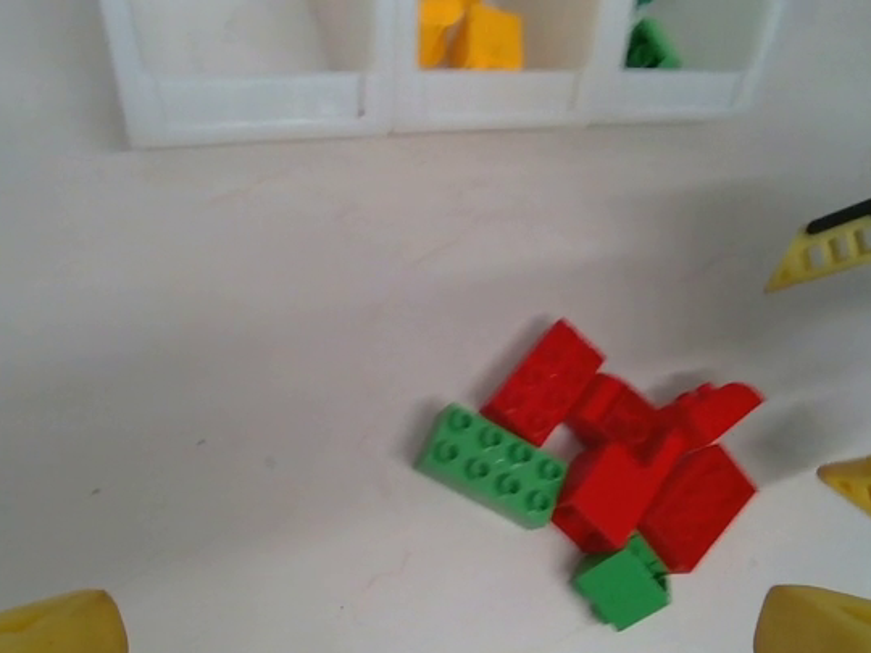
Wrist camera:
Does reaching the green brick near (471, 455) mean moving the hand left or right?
right
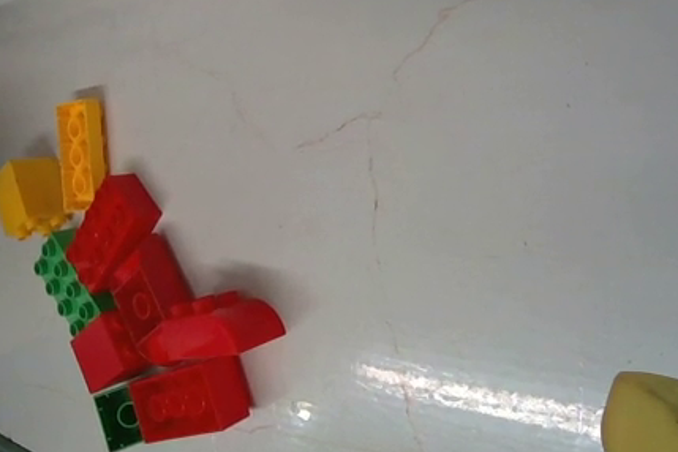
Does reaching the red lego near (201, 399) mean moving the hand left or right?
left
